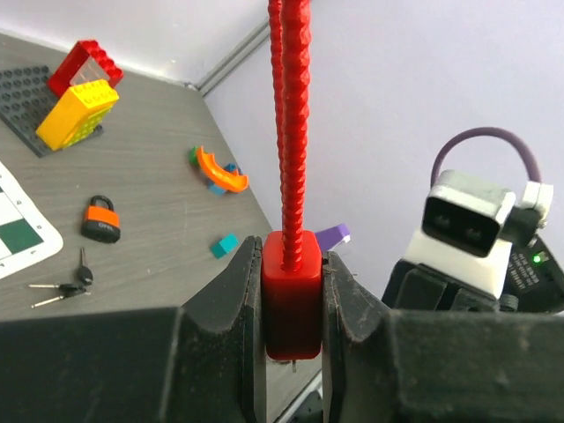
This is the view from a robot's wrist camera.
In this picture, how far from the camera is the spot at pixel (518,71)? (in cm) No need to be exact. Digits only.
68
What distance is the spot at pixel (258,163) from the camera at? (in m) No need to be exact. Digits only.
0.95
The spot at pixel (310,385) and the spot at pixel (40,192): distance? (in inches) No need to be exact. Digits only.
21
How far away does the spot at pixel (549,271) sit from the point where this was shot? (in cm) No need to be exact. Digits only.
25
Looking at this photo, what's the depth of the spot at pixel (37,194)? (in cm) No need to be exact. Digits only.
50
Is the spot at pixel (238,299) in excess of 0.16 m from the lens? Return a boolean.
False
